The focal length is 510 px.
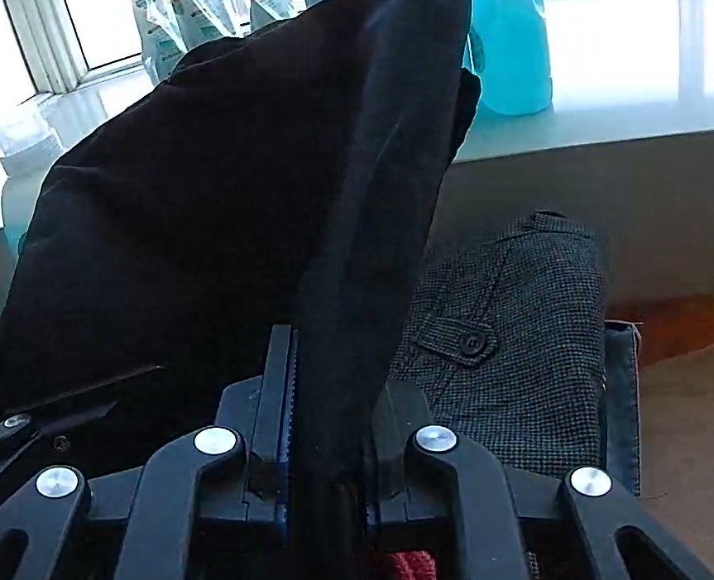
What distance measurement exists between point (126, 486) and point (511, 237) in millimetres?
318

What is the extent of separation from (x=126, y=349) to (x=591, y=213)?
1.195ft

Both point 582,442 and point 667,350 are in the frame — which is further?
point 667,350

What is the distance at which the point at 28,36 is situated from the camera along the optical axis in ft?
3.098

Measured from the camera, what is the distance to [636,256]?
415 millimetres

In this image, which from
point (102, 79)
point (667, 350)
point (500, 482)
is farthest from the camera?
point (102, 79)

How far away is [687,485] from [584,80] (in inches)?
15.14

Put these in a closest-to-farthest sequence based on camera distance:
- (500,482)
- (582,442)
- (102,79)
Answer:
(500,482)
(582,442)
(102,79)

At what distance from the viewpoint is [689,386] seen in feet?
1.247

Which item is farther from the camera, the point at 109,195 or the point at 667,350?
the point at 667,350

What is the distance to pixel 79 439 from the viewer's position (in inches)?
5.18

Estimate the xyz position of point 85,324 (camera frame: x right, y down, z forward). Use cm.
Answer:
(-8.7, 1.4, 14.9)

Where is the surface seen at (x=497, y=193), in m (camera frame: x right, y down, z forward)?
(0.108, -0.072, 0.376)

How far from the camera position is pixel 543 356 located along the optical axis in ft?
0.937

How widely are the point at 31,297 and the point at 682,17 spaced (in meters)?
0.887

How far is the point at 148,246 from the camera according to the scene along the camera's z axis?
0.157 m

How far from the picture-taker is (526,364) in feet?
0.951

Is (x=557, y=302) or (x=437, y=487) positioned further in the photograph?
(x=557, y=302)

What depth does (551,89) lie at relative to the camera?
0.387 metres

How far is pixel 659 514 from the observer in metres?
0.306

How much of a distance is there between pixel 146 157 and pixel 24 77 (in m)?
1.202

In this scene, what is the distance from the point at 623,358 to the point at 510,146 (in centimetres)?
18.1

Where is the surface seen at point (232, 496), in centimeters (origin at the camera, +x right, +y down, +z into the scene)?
(-1.9, 3.3, 7.4)
